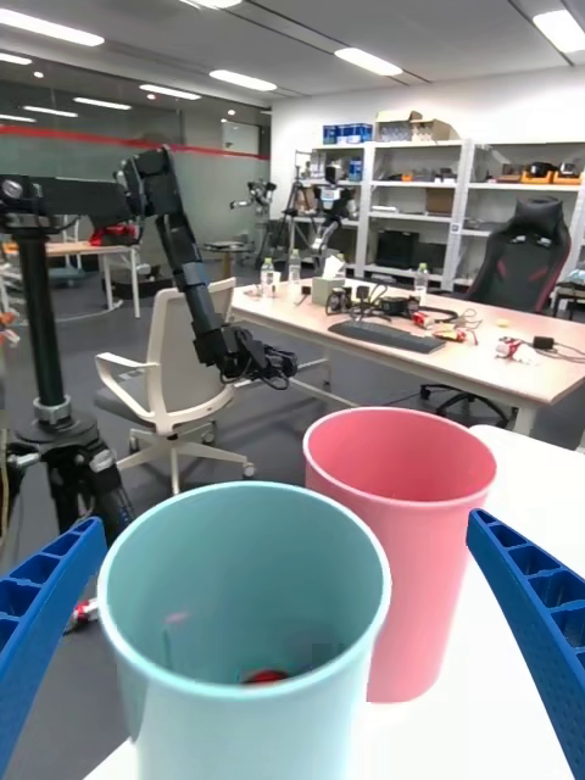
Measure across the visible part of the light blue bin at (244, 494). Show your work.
Real span ≈ 13.5 cm
Opposite edges: (102, 630), (379, 630)
Span in pixels = 379 - 102 = 277 px
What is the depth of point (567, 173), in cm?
557.0
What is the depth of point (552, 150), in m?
5.82
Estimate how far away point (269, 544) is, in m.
0.35
